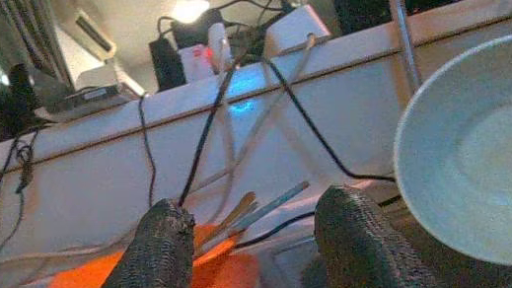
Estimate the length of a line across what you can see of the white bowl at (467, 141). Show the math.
Physical span ≈ 14.9 cm
Edge pixels: (467, 51), (467, 253)
Span in pixels = 253 - 51 = 202 px
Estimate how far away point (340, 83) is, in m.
0.543
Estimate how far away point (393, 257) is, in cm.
6.9
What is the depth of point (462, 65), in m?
0.292
